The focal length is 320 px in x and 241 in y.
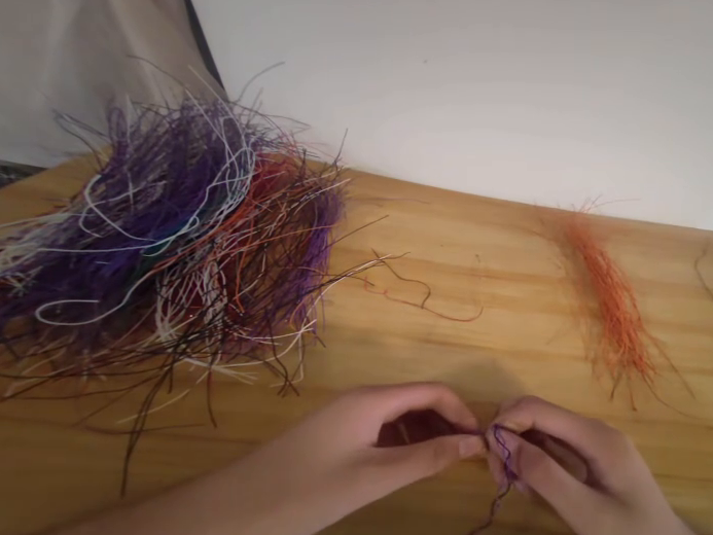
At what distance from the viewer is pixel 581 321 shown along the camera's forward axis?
0.242 m

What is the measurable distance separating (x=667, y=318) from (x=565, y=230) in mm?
174

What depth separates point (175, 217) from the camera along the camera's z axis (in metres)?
0.276

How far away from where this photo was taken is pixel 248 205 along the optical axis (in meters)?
0.312

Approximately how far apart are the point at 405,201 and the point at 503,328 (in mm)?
225

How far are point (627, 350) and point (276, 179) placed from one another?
0.377m

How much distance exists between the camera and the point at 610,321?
0.230 metres

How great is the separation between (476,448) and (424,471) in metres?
0.031

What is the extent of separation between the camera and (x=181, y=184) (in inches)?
12.51

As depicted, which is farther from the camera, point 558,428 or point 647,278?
point 647,278

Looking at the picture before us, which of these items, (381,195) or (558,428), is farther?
(381,195)

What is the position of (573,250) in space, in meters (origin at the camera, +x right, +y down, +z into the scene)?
(0.240, -0.031, 0.318)

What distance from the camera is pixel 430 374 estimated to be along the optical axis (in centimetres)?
21.5

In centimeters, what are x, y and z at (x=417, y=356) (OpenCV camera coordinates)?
(4.3, 8.6, 22.7)

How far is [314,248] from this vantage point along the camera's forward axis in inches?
11.63

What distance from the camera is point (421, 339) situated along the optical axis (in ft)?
0.782

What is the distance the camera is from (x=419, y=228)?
34.9cm

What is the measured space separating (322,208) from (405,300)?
0.152 metres

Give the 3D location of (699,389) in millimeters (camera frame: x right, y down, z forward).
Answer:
(266, 126, 178)

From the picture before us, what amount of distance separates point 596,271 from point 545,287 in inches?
2.27
